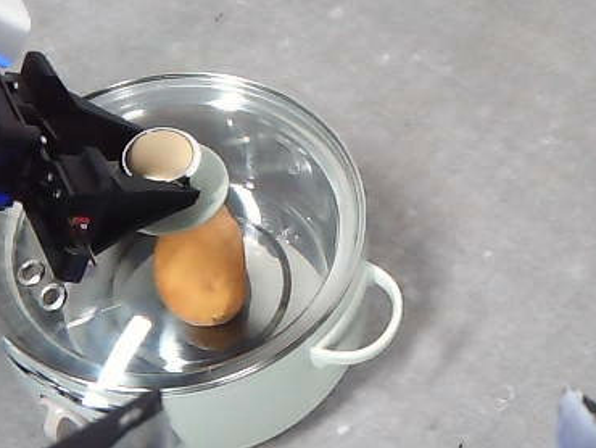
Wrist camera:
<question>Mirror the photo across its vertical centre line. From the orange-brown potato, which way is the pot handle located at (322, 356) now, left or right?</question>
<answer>left</answer>
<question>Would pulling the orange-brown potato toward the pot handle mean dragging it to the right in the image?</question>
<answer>yes</answer>
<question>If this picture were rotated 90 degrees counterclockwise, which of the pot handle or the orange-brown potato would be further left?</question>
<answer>the orange-brown potato</answer>
